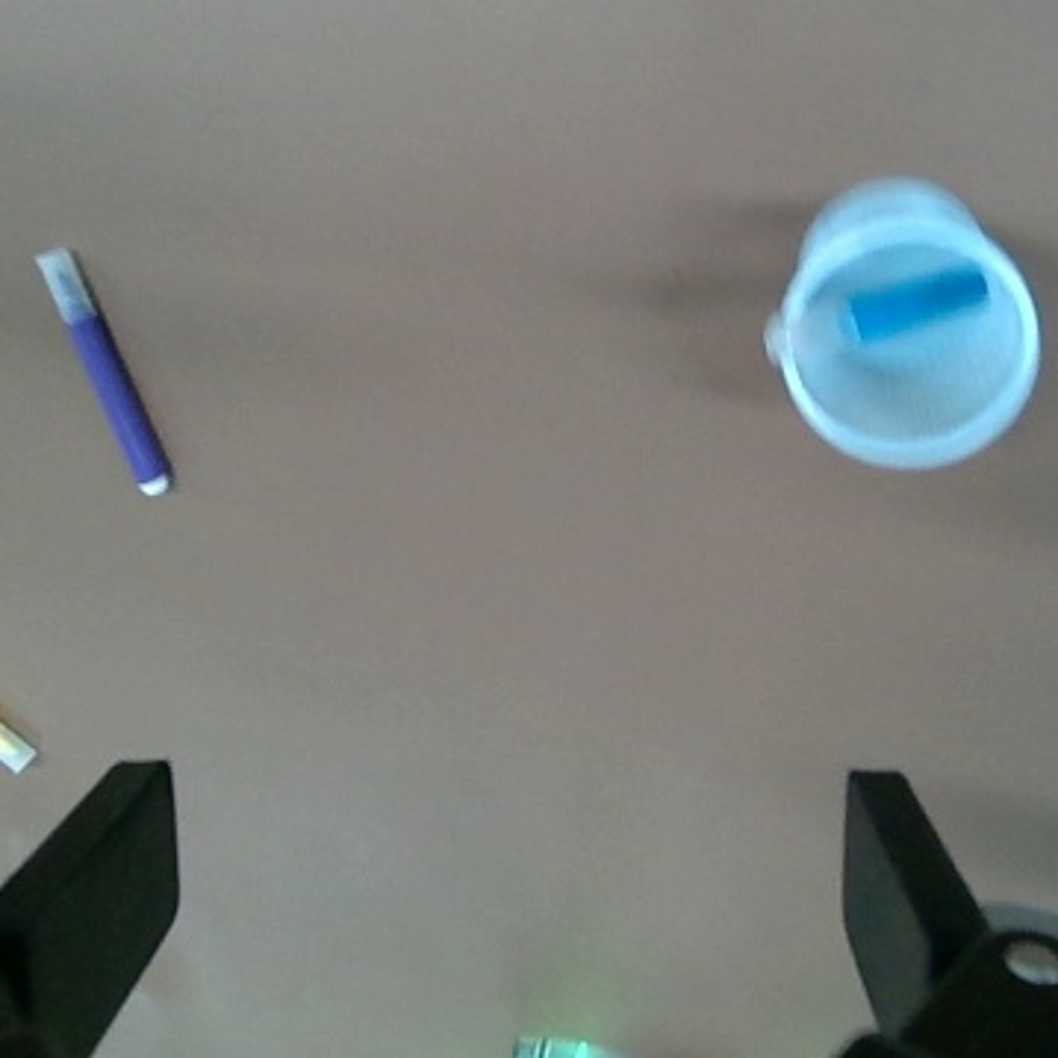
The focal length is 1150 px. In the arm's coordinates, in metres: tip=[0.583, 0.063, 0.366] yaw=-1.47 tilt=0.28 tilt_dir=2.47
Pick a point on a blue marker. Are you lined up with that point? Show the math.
Blue marker: at (879, 316)
Spot straight below the gripper: (723, 260)
Offset right in the picture: about 0.065 m
Offset up in the picture: about -0.006 m
Picture right, in the arm's axes = (cos(yaw), sin(yaw)) = (cos(-1.47), sin(-1.47)) = (0.101, -0.995)
Picture up, in the arm's axes = (-sin(yaw), cos(yaw)) = (0.995, 0.101)
Move = offset right * picture right + offset up * picture up = 0.065 * (0.101, -0.995) + (-0.006) * (0.995, 0.101) = (0.001, -0.065) m
New position = tip + move = (0.583, 0.063) + (0.001, -0.065) = (0.584, -0.002) m
Length of the move = sqrt(0.001^2 + (-0.065)^2) = 0.065 m
Lined up (within 0.02 m)? 0.065 >= 0.02, so no
